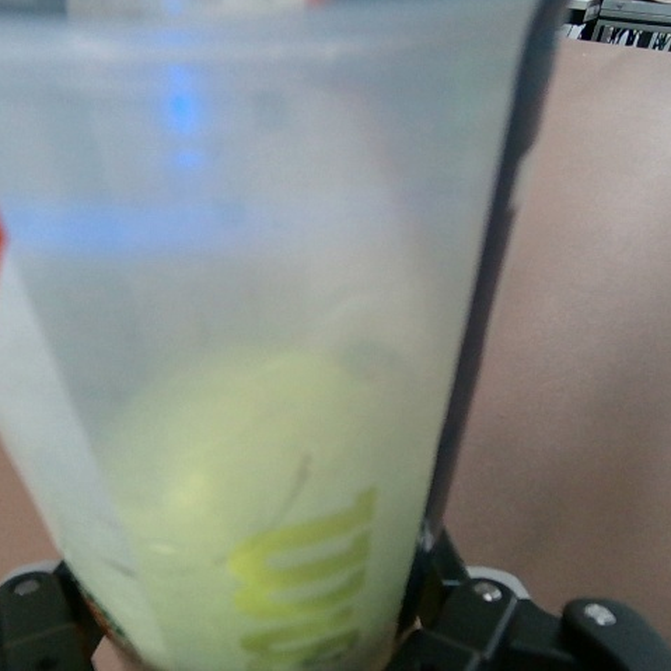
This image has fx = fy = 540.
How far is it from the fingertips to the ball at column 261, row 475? 4.0 in in a straight line.
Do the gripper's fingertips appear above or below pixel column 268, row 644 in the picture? The gripper's fingertips appear above pixel column 268, row 644 in the picture.
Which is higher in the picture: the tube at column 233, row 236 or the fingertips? The tube at column 233, row 236 is higher in the picture.
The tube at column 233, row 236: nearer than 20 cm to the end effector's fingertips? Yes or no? Yes
